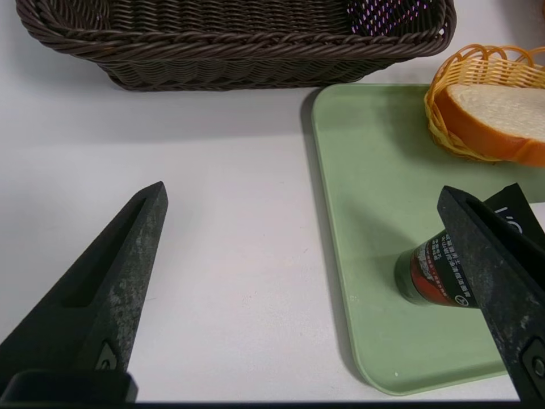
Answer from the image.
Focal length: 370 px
In the actual world, the cone packet near (432, 272) is how far from the surface at (272, 112)?
a) 192 mm
b) 100 mm
Answer: a
Determine the additional camera distance of the surface at (146, 148) over the cone packet near (432, 272).
a) 17 mm
b) 28 mm
c) 79 mm
d) 47 mm
Answer: d
So which is further, the surface at (407, 172) or the surface at (414, 362)?
a) the surface at (407, 172)
b) the surface at (414, 362)
Answer: a
In the actual world, the surface at (374, 254) is how far from the surface at (146, 148)?
a) 403 mm
b) 211 mm
c) 768 mm
d) 111 mm
Answer: b
How far does the surface at (374, 254) lie from the point of view of this shot?
a) 310 mm
b) 185 mm
Answer: a
Can you tell how far the surface at (441, 96) is from the camera?
a) 598 mm
b) 318 mm
Answer: b
